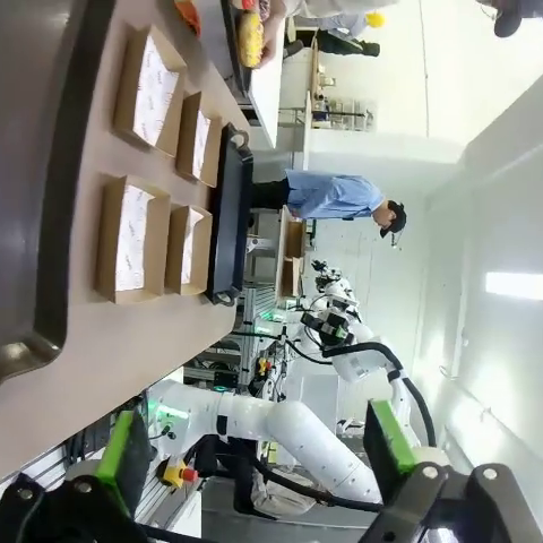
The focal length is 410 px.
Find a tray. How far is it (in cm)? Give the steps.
Location: (232, 174)
Opposite edges: (221, 303), (237, 130)
Apparent span = √((237 - 221)² + (303 - 130)²) = 174 px
Actual span ≈ 40.9 cm
Depth = focal length · actual span / apparent span = 410 · 40.9 / 174 = 96.4 cm
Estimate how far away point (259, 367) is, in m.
2.78
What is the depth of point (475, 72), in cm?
410.2
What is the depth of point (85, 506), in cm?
8.3
